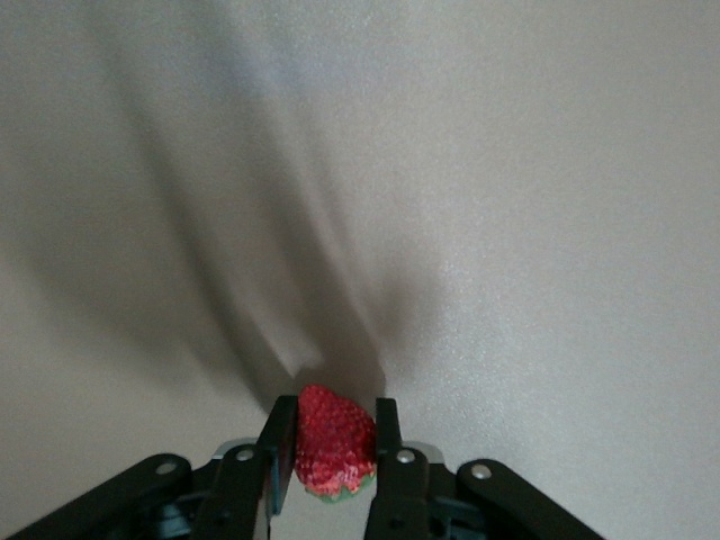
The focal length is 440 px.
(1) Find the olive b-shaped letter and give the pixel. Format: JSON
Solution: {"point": null}
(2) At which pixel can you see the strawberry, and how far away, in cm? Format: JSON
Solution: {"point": [334, 442], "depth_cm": 14}
